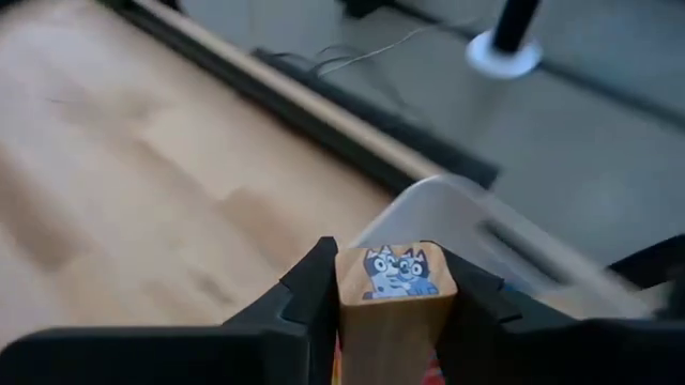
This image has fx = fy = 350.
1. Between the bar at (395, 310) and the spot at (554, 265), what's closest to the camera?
bar at (395, 310)
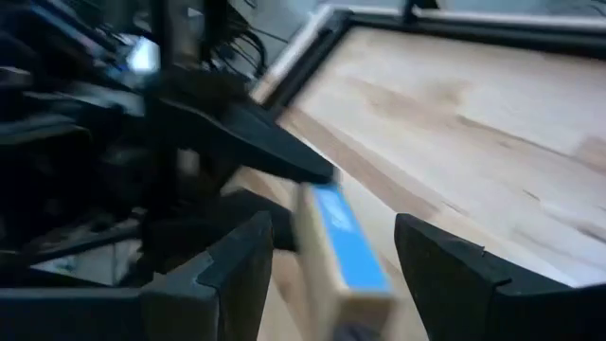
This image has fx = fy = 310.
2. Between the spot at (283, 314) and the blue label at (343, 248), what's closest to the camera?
blue label at (343, 248)
